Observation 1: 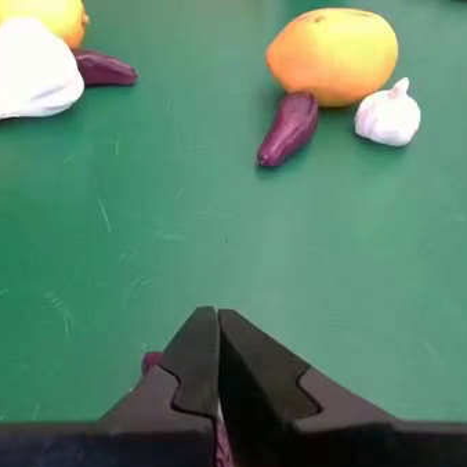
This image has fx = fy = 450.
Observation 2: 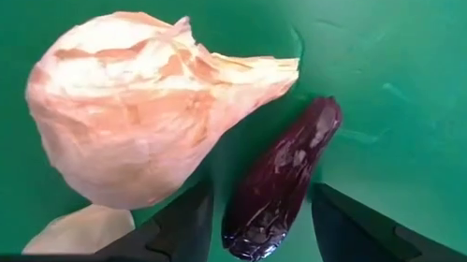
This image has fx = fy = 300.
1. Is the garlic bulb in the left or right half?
Left
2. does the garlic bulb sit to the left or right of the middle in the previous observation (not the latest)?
Right
